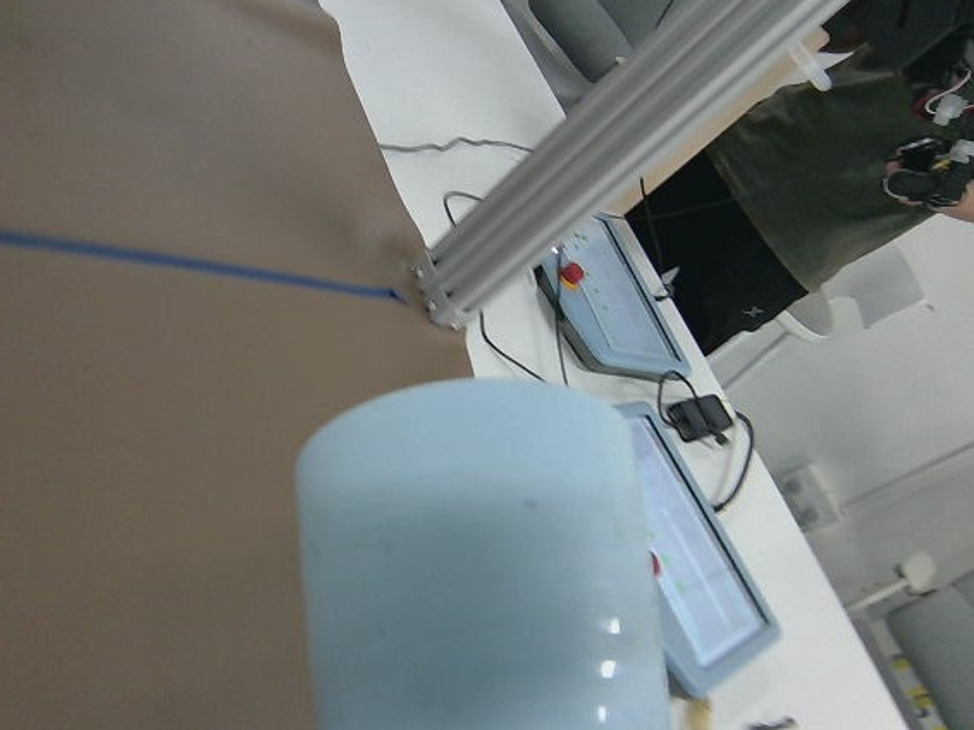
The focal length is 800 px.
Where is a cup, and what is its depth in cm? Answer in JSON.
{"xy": [482, 570], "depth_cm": 13.3}
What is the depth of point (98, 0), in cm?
54.8
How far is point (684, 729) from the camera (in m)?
0.675
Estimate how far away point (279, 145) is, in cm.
61.0
